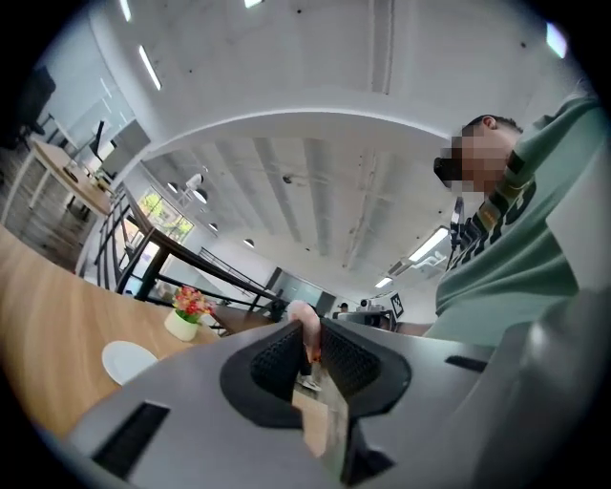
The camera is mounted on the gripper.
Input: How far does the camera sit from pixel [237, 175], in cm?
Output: 413.7 cm
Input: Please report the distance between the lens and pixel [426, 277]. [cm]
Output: 335.0 cm
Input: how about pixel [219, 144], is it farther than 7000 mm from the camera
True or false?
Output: false
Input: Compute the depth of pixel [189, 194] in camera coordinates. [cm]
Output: 521.3 cm
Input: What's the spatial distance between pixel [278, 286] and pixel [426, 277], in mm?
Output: 5794 mm
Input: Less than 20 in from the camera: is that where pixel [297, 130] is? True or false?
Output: false
